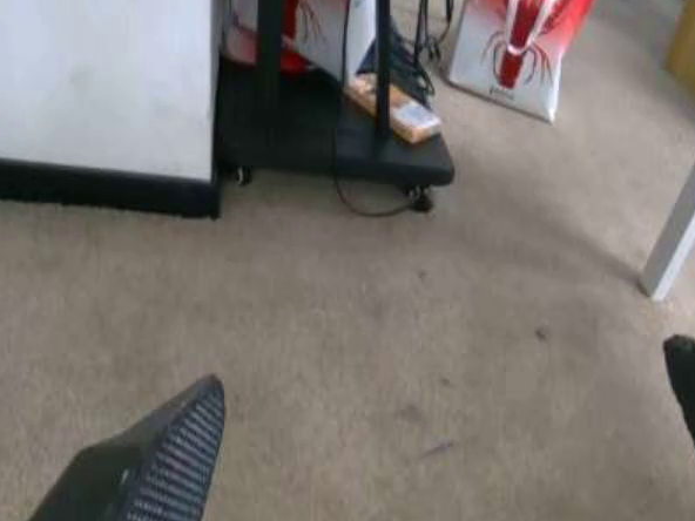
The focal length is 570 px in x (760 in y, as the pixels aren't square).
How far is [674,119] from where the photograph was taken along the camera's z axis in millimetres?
1698

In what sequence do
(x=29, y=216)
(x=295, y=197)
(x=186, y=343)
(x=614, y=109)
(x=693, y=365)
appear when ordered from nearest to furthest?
1. (x=693, y=365)
2. (x=186, y=343)
3. (x=29, y=216)
4. (x=295, y=197)
5. (x=614, y=109)

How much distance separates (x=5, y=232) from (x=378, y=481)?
57.6cm

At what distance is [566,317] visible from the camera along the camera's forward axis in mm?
926

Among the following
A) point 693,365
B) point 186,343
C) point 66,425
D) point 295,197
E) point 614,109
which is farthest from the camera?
point 614,109

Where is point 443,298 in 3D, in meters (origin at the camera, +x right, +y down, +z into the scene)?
(0.155, 0.047, 0.898)

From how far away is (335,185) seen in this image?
105.3cm

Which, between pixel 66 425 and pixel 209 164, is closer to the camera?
pixel 66 425

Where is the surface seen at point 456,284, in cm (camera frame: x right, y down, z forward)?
(18.2, 3.1, 92.9)

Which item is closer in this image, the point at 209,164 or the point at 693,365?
the point at 693,365

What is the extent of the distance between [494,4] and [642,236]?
540 millimetres

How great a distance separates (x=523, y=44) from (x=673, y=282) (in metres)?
0.564

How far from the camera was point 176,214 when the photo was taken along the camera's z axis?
0.911m

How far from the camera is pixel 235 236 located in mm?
906

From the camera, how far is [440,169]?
3.339 feet

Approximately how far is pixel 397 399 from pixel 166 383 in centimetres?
28.7

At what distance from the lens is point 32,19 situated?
770 millimetres

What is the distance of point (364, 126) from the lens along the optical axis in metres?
1.066

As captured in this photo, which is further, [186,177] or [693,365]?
[186,177]

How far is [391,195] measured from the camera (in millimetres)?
1074

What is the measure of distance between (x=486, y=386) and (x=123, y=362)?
47.4cm

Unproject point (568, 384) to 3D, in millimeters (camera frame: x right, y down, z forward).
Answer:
(332, 139, 816)

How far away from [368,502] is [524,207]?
2.245 ft
